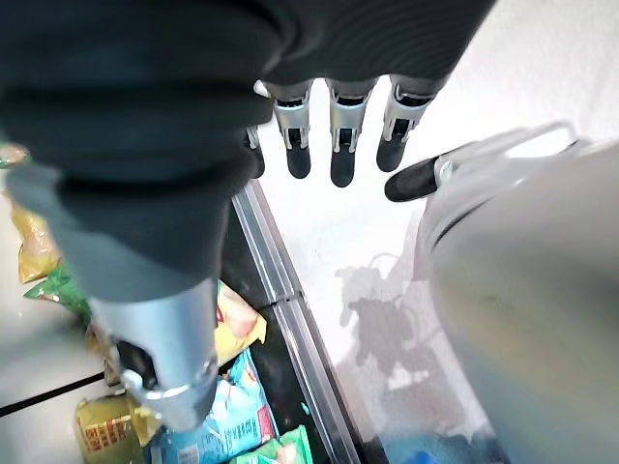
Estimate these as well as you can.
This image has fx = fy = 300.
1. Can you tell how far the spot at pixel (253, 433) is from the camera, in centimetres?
~50.5 cm.
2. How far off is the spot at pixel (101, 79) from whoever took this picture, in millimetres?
~43 mm.
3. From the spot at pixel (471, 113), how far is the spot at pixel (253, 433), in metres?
~0.694 m.
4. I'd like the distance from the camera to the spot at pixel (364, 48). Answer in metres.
~0.075 m.
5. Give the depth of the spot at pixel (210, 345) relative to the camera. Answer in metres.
~0.087 m.
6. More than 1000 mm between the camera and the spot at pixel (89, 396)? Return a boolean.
False
